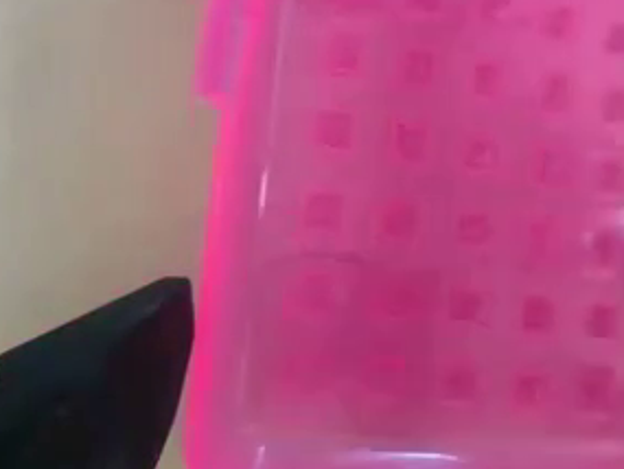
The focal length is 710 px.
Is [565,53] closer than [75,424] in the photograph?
No

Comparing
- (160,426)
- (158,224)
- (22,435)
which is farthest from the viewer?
(158,224)

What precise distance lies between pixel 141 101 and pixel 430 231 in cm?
6.9

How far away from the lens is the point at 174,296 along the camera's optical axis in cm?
10.3

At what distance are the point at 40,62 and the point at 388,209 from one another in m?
0.080

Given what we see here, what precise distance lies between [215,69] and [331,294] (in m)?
0.055

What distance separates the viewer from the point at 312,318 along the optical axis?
153 mm

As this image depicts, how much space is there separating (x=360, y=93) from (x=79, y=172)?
0.203ft

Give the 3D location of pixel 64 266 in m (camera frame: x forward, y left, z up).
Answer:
(0.152, 0.051, -0.006)

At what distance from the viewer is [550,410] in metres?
0.160

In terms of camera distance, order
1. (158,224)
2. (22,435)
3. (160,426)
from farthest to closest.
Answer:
(158,224) > (160,426) > (22,435)

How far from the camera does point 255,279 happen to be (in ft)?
0.501

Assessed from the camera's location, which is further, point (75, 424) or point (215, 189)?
point (215, 189)

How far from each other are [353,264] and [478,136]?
0.041 metres

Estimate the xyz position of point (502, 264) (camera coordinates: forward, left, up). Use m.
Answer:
(0.159, -0.043, -0.007)

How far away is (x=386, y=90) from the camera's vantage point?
15.7 centimetres

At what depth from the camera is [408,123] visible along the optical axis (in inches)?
6.19

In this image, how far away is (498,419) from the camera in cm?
15.8

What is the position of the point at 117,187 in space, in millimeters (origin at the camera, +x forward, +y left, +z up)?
(154, 41, 10)

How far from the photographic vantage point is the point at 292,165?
6.08 inches

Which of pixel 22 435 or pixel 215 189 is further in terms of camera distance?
pixel 215 189

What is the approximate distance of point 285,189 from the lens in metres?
0.154

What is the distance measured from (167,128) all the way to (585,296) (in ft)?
0.335
